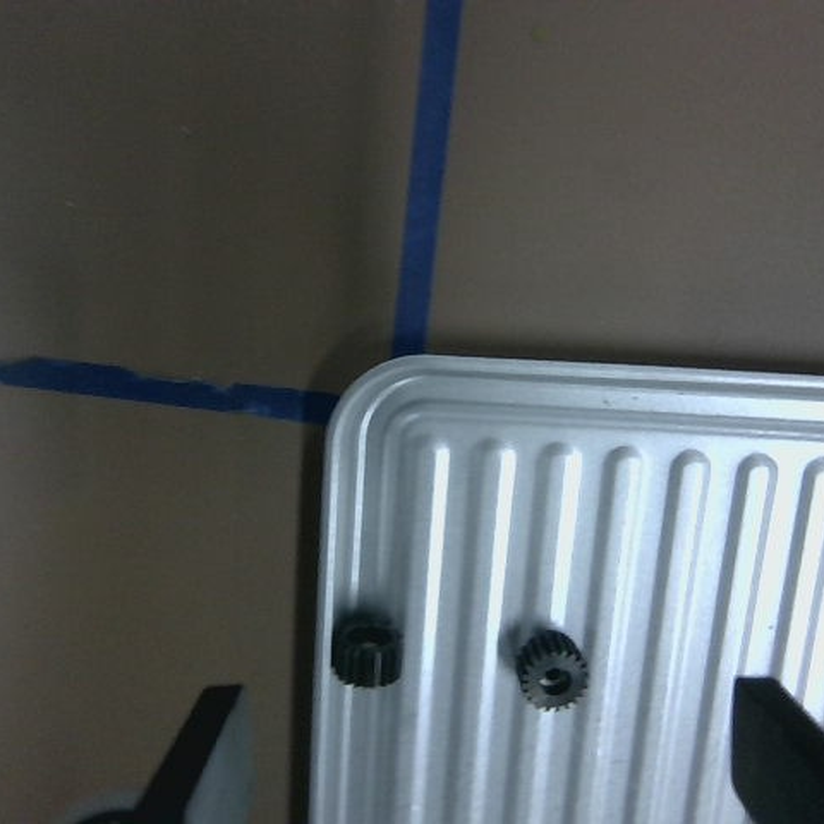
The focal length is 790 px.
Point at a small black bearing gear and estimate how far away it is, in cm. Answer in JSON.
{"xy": [550, 661], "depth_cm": 24.1}
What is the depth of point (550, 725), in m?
0.258
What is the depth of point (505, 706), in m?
0.257
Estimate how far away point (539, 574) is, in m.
0.248
